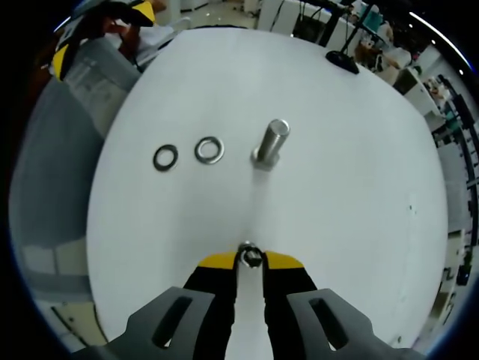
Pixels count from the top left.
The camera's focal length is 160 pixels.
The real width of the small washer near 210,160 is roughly 35mm.
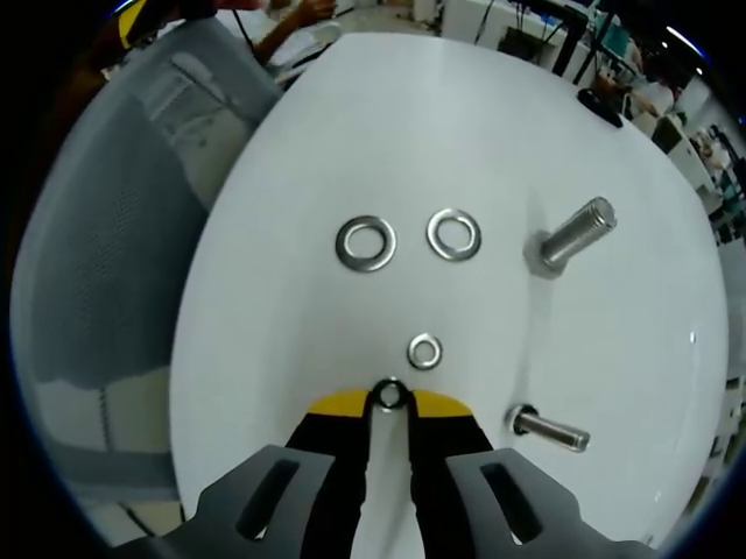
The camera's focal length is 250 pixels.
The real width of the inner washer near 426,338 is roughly 19mm.
